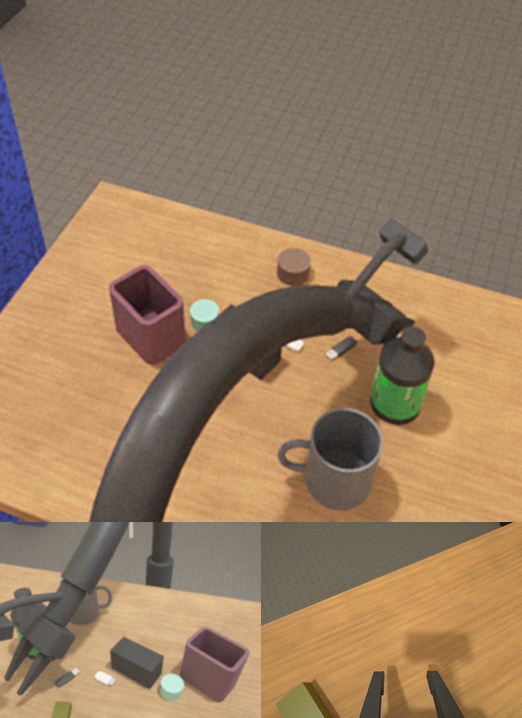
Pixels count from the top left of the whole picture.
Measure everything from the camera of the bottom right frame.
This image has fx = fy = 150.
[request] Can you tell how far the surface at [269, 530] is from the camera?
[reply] 140.5cm
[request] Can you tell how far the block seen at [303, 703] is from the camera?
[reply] 13.4cm
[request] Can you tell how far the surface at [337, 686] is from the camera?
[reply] 15.4cm
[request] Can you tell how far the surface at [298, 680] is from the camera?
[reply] 15.6cm
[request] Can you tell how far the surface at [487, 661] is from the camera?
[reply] 16.5cm
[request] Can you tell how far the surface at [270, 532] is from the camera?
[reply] 139.8cm
